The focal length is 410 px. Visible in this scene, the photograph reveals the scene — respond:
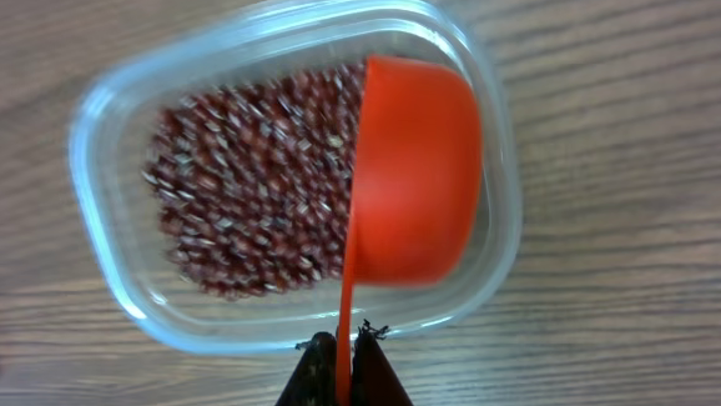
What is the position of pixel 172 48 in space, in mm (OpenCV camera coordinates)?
(-99, -82, 211)

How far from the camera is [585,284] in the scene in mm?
204

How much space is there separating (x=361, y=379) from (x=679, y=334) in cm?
20.9

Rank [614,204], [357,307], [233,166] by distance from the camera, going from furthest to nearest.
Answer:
1. [357,307]
2. [614,204]
3. [233,166]

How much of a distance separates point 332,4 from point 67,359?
0.276 meters

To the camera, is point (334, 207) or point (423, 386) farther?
point (423, 386)

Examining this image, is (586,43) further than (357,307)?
No

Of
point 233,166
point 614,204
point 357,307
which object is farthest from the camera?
point 357,307

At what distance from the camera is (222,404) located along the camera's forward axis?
9.82 inches

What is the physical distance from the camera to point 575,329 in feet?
0.686

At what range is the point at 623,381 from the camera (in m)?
0.211

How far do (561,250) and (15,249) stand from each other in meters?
0.323

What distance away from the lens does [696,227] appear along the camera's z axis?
19.2cm

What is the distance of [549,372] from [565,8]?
18.1cm

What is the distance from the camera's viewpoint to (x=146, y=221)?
18.2 centimetres

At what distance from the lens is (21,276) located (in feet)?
0.832

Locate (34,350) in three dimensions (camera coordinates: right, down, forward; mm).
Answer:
(-218, 98, 264)

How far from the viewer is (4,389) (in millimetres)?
273

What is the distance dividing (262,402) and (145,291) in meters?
0.097

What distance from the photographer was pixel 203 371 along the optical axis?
0.247m

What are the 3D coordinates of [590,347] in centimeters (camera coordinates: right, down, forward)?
(11.9, 7.5, 21.0)

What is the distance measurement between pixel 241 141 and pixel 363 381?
0.128 metres

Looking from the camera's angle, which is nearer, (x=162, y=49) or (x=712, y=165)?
(x=712, y=165)
